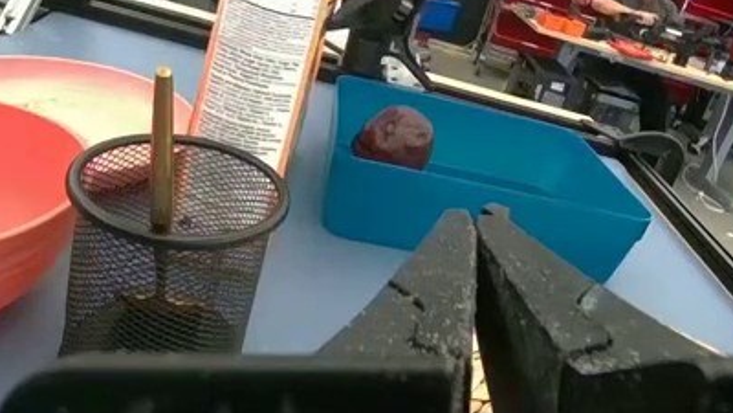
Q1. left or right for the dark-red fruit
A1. left

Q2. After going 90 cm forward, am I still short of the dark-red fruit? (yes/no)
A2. No

